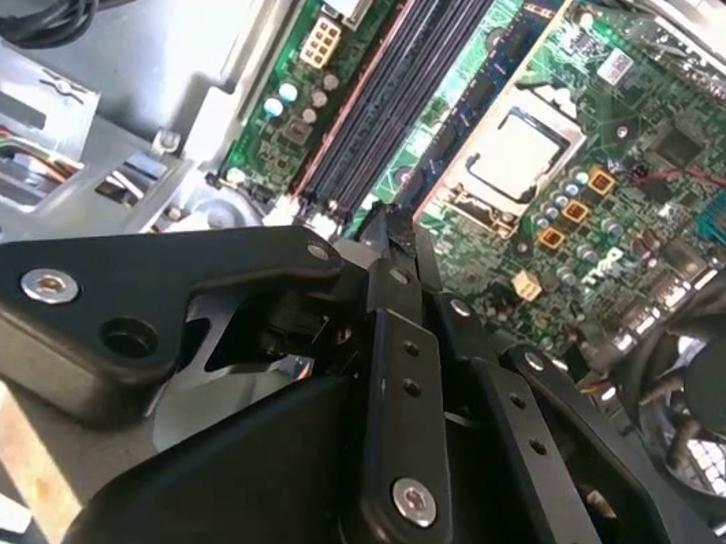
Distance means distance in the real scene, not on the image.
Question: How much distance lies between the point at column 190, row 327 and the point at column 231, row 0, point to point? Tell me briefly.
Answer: About 205 millimeters apart.

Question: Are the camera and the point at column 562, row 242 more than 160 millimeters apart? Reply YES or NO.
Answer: YES.

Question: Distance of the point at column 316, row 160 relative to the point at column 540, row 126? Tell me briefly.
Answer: Just about 107 millimeters.

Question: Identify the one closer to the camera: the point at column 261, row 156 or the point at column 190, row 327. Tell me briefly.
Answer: The point at column 190, row 327.

